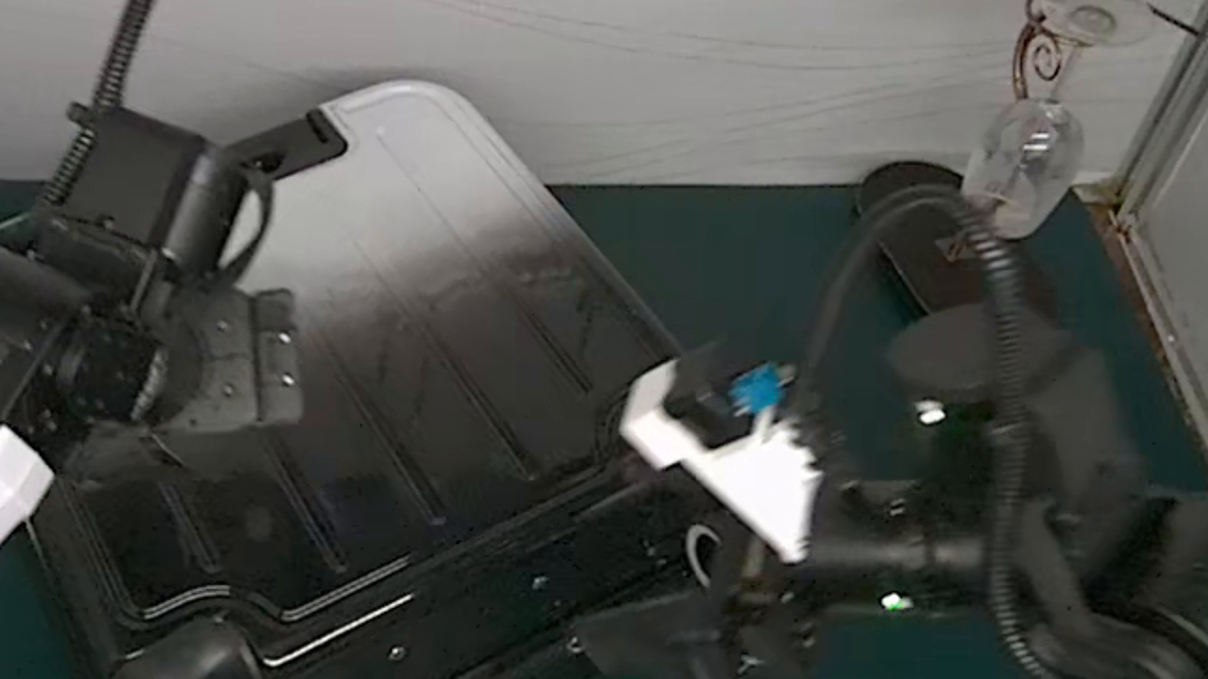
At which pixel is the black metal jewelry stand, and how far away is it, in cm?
(929, 237), 118.5 cm
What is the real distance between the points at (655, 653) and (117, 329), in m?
0.257
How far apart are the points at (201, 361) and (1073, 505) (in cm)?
36.3
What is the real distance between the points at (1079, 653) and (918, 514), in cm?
9.0
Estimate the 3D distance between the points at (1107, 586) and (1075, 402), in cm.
6.7
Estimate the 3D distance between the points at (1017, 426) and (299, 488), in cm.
41.3
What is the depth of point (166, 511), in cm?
76.3
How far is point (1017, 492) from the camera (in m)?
0.484
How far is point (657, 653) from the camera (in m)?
0.568
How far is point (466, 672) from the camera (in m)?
0.801
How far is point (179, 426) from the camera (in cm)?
62.4
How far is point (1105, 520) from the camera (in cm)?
50.6
